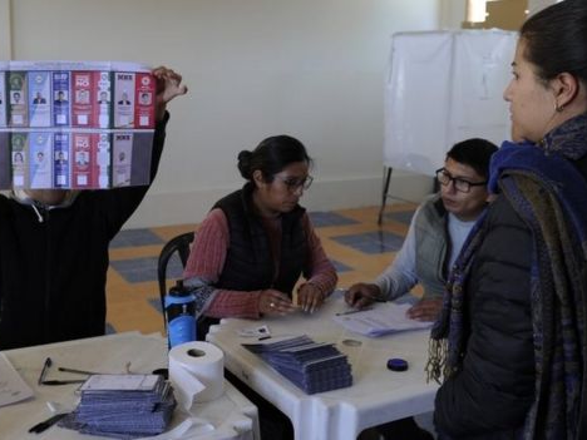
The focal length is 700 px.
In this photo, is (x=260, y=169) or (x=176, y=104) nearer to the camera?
(x=260, y=169)

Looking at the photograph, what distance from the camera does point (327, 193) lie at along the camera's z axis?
7.13 metres

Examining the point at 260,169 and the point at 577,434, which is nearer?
the point at 577,434

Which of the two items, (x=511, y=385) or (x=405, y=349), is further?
(x=405, y=349)

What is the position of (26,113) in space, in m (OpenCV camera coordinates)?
(-0.67, -0.27, 1.76)

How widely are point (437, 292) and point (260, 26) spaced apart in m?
4.58

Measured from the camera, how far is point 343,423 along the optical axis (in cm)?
151

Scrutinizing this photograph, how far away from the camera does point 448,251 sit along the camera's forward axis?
235cm

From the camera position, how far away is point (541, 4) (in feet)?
17.0

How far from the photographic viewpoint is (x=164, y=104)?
198cm

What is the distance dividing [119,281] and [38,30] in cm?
222

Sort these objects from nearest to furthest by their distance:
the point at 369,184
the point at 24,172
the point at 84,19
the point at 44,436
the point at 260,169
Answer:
the point at 44,436 → the point at 24,172 → the point at 260,169 → the point at 84,19 → the point at 369,184

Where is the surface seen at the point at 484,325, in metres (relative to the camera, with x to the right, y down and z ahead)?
(0.30, 0.17, 1.11)

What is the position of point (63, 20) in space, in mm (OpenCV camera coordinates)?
(-1826, -1582, 5583)

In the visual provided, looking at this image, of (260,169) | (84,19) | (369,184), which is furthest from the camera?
(369,184)

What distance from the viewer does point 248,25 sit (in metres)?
6.37

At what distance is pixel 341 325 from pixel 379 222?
475cm

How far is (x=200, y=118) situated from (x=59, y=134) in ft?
15.1

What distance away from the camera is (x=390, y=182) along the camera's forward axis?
750cm

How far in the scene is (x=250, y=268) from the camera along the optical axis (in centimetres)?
230

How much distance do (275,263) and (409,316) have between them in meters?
0.51

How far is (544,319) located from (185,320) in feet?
3.05

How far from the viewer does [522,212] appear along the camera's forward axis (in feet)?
3.45
